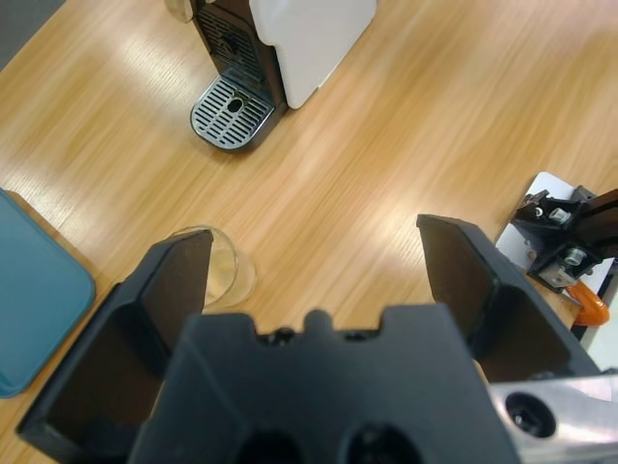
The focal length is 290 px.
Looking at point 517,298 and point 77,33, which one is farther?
point 77,33

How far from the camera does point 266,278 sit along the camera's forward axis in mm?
319

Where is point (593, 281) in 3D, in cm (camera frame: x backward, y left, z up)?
(-28.5, -28.2, -3.2)

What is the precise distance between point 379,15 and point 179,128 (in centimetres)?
29.8

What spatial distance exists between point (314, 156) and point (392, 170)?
0.094m

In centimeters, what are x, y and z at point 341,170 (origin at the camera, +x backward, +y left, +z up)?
(-33.8, -3.1, 9.4)

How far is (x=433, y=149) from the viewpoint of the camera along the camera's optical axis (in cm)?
33.6

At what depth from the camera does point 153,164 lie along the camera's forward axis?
351mm

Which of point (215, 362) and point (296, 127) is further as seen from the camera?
point (296, 127)

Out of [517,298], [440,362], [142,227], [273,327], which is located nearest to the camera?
[440,362]

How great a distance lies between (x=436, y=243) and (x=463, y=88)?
33.4 cm

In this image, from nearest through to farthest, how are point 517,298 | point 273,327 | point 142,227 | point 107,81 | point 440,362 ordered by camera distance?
point 440,362
point 517,298
point 273,327
point 142,227
point 107,81

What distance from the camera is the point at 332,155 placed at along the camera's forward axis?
0.342m

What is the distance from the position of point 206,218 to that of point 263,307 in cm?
12.4

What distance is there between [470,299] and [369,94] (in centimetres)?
33.8

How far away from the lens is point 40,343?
0.316 meters

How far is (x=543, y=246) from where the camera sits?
0.964 feet

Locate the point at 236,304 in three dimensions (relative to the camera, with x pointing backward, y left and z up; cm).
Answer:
(-30.6, 8.5, -5.7)

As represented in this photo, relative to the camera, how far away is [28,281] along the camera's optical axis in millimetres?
331

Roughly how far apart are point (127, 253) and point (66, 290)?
8.1cm

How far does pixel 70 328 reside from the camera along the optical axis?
1.018ft

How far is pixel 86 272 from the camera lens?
1.069 feet

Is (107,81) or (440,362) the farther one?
(107,81)
